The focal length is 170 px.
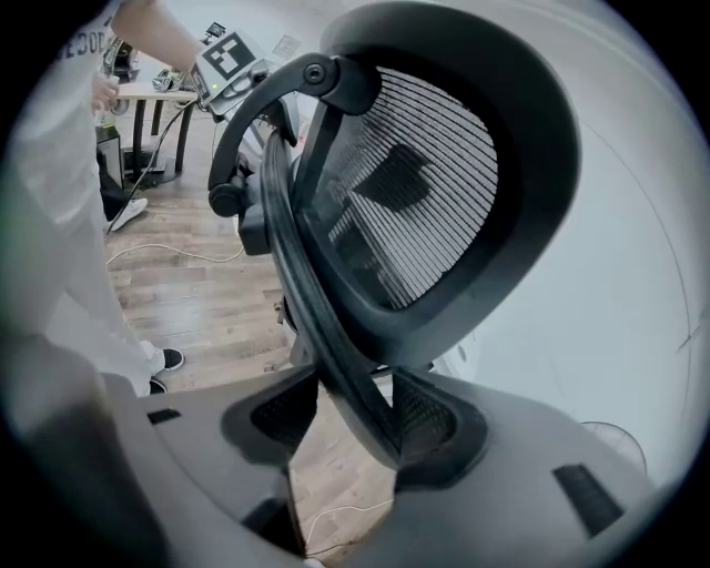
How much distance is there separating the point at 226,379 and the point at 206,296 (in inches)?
18.15

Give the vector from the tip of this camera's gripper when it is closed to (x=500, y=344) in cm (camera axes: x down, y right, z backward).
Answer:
(29.6, 83.4, -64.3)

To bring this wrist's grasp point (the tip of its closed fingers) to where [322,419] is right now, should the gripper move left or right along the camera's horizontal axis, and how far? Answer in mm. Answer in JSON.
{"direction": "left", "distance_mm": 204}

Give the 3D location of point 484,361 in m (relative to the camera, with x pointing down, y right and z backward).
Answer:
(0.469, 0.772, -0.811)

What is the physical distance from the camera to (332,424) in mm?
871

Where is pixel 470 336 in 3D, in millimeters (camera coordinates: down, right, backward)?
(260, 559, -704)

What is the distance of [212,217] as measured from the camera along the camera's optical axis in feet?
3.245

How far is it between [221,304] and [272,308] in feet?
0.997

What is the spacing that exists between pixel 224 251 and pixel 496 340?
1789mm

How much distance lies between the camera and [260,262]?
3.614ft

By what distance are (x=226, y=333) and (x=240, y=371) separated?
20.8 centimetres

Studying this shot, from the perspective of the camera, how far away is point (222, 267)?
2.917 ft

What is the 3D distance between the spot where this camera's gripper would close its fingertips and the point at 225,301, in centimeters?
101.9

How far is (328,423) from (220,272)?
45.69 inches

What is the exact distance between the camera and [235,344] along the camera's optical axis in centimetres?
73.1

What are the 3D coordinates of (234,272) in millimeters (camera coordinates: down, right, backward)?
(-72, -780, -933)

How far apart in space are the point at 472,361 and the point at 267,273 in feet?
4.211

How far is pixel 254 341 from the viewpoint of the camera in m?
0.805

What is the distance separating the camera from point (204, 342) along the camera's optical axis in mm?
633

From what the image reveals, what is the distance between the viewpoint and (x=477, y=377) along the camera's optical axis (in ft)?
2.737

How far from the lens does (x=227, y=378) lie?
62.4 cm
